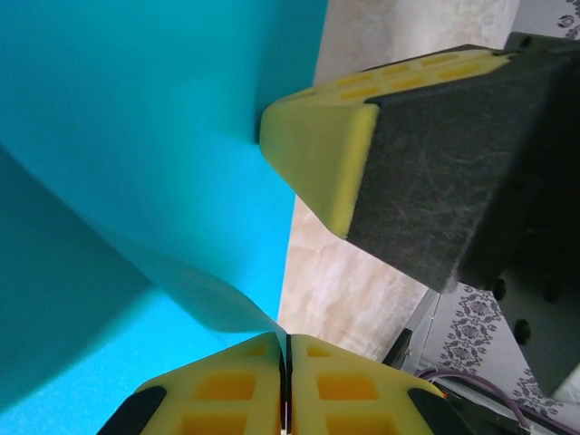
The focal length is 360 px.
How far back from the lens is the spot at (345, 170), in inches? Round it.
3 inches or so.
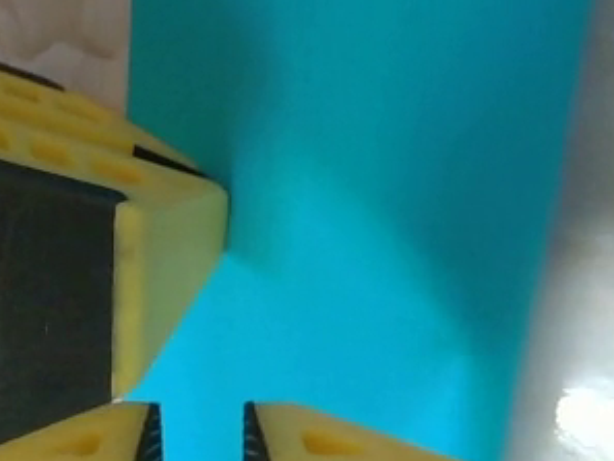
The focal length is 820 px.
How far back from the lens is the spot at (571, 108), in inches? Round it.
5 inches or so.
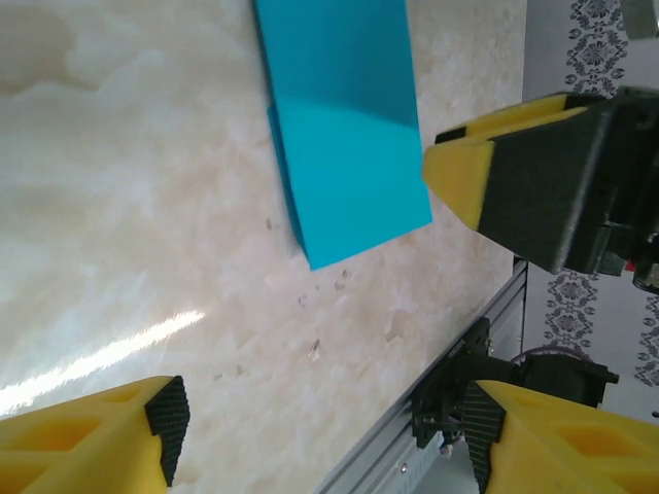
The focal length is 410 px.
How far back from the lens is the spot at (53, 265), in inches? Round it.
6 inches or so.
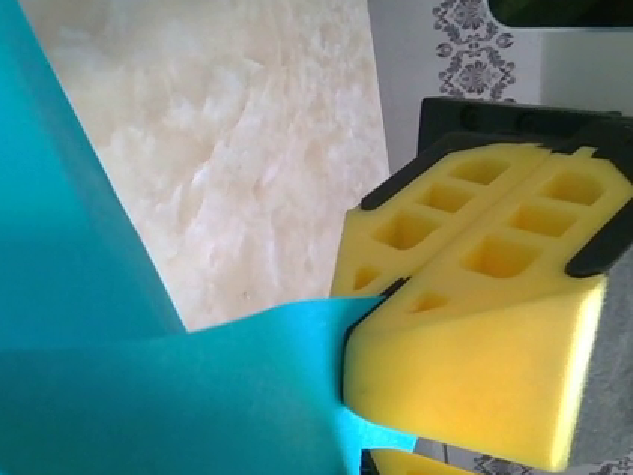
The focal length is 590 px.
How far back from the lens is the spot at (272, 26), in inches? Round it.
14 inches or so.
